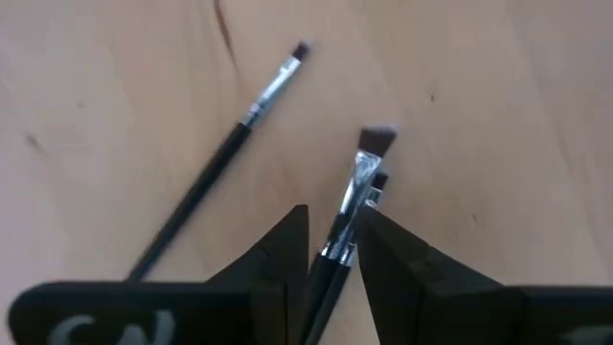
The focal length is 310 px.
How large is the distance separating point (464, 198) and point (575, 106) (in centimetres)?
4.9

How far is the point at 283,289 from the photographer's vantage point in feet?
0.182

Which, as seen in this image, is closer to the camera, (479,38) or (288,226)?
(288,226)

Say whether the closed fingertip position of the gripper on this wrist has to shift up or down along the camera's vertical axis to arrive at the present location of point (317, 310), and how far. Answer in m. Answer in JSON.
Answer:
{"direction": "down", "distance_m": 0.030}

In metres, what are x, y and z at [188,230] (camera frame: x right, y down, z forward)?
(-0.044, 0.021, 0.115)

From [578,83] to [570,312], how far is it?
4.24 inches

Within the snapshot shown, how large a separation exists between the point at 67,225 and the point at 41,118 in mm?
41

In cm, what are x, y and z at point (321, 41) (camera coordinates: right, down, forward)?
(0.6, -4.7, 10.9)

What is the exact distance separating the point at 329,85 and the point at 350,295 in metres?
0.075

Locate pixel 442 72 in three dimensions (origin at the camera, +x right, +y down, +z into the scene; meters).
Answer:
(0.048, -0.035, 0.108)

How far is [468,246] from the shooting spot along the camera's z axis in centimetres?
11.1

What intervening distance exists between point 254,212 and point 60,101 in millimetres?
83

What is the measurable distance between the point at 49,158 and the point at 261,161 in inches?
3.17

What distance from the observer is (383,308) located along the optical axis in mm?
81

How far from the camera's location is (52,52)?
11.3 cm

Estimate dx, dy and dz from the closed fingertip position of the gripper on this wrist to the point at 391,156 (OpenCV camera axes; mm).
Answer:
(20, -25, 1)

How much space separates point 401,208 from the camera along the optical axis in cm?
11.0

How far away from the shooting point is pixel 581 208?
10.8 cm

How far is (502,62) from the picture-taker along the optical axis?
10.7 centimetres

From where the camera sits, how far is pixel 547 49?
0.349 feet

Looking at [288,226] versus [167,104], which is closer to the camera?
[288,226]

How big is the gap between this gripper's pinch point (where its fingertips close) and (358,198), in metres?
0.013

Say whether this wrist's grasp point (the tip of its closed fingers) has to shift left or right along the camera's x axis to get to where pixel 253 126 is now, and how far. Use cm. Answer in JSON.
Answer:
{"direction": "left", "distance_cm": 2.9}

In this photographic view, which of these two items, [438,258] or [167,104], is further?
[167,104]

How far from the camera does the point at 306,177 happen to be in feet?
0.369
